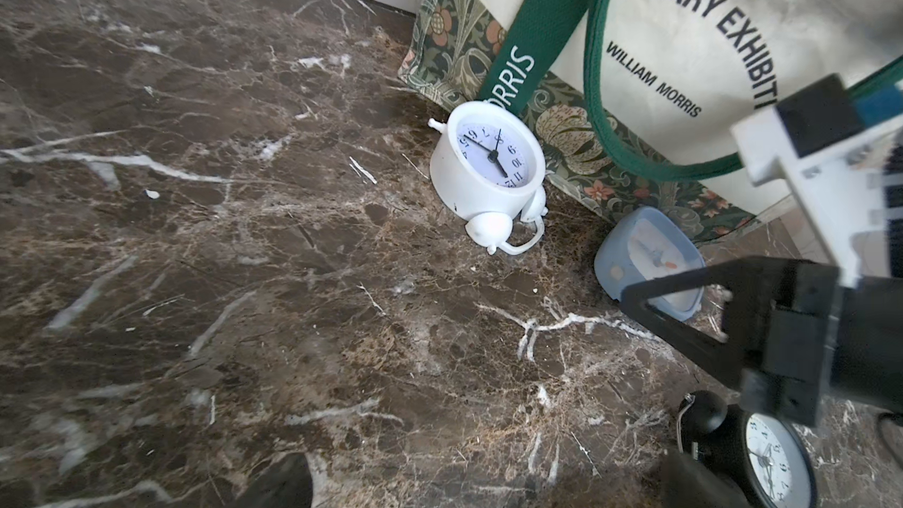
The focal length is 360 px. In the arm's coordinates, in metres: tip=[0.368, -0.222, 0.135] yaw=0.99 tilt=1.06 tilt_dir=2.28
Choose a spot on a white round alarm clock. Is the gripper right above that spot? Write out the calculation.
White round alarm clock: at (489, 155)
Going straight down, the gripper lands at: (387, 484)
Offset right in the picture ~ 0.045 m
Offset up in the picture ~ 0.215 m
Picture right, in the arm's axes = (cos(yaw), sin(yaw)) = (cos(0.99), sin(0.99)) = (0.549, 0.836)
Picture up, in the arm's axes = (-sin(yaw), cos(yaw)) = (-0.836, 0.549)
Move = offset right * picture right + offset up * picture up = 0.045 * (0.549, 0.836) + 0.215 * (-0.836, 0.549) = (-0.155, 0.156) m
Goal = tip + move = (0.368, -0.222) + (-0.155, 0.156) = (0.213, -0.066) m
Distance to move = sqrt((-0.155)**2 + 0.156**2) = 0.220 m
Lined up (within 0.02 m)? 0.220 >= 0.02, so no
